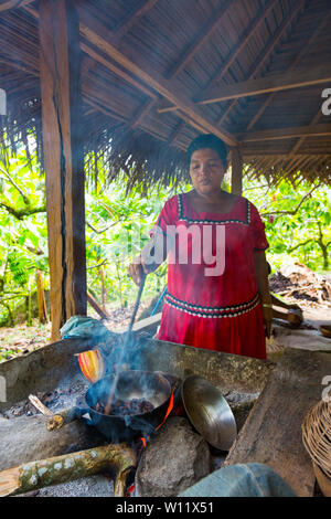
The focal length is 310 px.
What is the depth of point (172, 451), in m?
1.090
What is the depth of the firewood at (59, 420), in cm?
126.3
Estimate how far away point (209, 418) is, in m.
1.359
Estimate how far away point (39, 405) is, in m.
1.507
